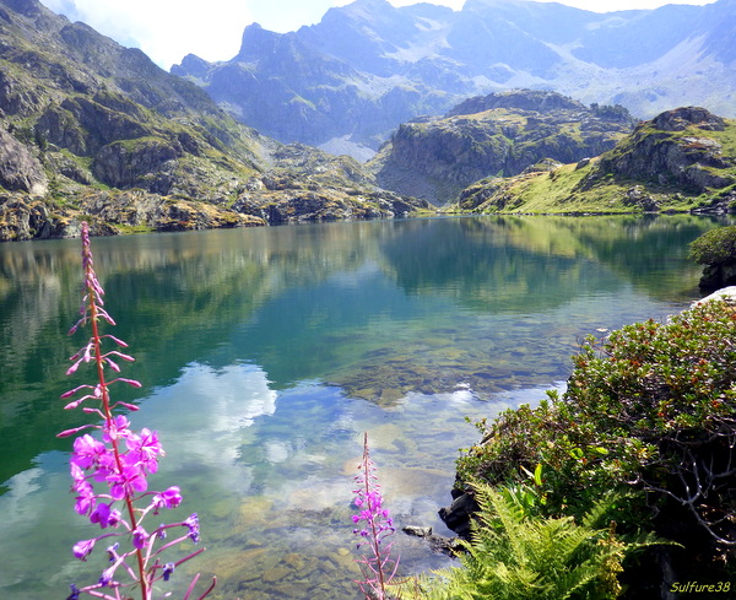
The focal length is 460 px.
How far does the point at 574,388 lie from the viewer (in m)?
12.8

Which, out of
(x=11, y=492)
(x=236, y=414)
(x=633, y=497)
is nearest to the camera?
(x=633, y=497)

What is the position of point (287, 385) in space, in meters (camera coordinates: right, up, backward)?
(-4.90, -5.24, -27.83)

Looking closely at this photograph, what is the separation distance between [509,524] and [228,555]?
978 centimetres

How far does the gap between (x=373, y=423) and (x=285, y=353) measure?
1386 centimetres

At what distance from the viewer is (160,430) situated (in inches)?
900

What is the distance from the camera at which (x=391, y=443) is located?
66.0ft

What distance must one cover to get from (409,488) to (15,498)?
1503 centimetres

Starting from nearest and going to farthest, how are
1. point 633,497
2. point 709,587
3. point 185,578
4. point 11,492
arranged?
point 709,587, point 633,497, point 185,578, point 11,492

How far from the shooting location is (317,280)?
67125 millimetres

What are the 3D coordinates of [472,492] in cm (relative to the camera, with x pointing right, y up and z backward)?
(322, -591, -1400)

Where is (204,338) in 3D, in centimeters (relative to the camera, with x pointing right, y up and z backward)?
(-1433, -333, -3994)

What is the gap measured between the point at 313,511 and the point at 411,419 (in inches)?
305

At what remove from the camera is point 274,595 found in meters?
12.2

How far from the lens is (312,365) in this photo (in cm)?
3133

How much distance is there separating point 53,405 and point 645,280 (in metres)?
59.1

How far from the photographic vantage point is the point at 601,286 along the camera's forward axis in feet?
171

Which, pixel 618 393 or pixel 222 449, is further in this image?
pixel 222 449

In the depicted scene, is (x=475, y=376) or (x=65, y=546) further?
(x=475, y=376)

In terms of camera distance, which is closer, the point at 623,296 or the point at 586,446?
the point at 586,446

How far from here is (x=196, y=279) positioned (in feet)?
238

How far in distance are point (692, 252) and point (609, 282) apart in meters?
10.1

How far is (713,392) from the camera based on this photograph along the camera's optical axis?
8664 millimetres
